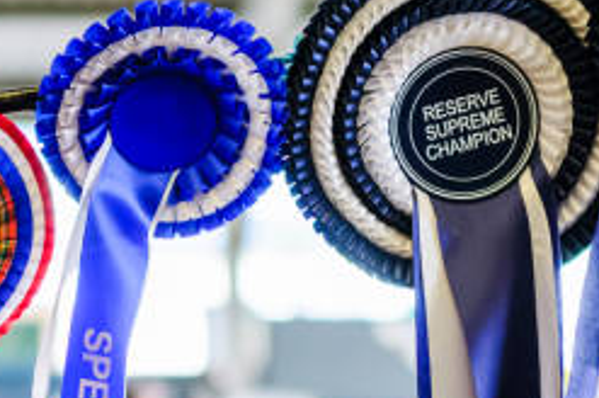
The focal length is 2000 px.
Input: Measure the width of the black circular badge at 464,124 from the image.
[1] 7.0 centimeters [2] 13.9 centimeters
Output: [1]
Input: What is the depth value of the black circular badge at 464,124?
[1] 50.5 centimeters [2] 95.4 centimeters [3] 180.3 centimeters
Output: [2]
